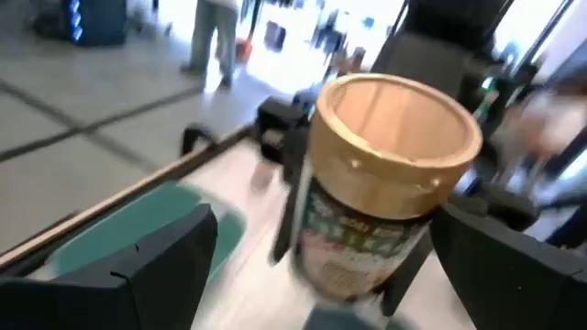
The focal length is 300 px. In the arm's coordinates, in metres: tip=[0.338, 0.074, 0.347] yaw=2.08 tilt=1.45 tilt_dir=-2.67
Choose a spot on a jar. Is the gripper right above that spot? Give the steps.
Jar: at (390, 174)
Spot straight below the gripper: (323, 219)
Gap right in the image: about 0.010 m
Gap up in the image: about -0.011 m (measured in the arm's xy plane; from this camera angle, the point appears above the landing spot)
Image right, in the arm's axes = (cos(yaw), sin(yaw)) = (cos(2.08), sin(2.08)) = (-0.487, 0.873)
Image up, in the arm's axes = (-sin(yaw), cos(yaw)) = (-0.873, -0.487)
Move = gap right * image right + gap up * image up = 0.010 * (-0.487, 0.873) + (-0.011) * (-0.873, -0.487) = (0.005, 0.014) m
New position = tip + move = (0.338, 0.074) + (0.005, 0.014) = (0.343, 0.088) m
Distance to move = sqrt(0.005^2 + 0.014^2) = 0.015 m
Lined up (within 0.02 m)? 0.015 < 0.02, so yes
